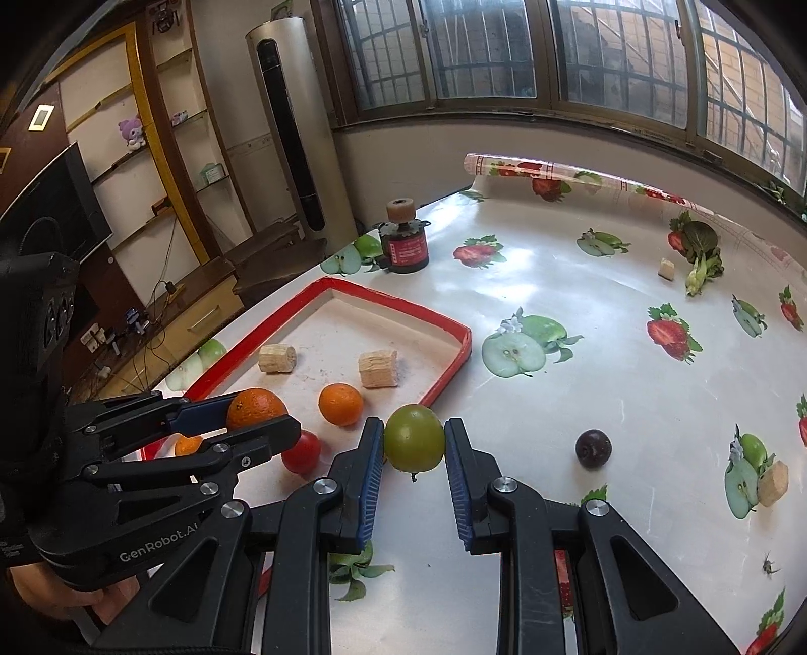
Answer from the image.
### Which direction, left or right, should a viewer glance to move from the green fruit near (415, 437) over to the dark plum in this picture?
right

### Which way could the green fruit near (415, 437) slide in the image and risk hitting the small tan block near (667, 268), left or right?
right

### If the small tan block near (667, 268) were pushed to the left in the image, would it end up nearer the photo's centre?
yes

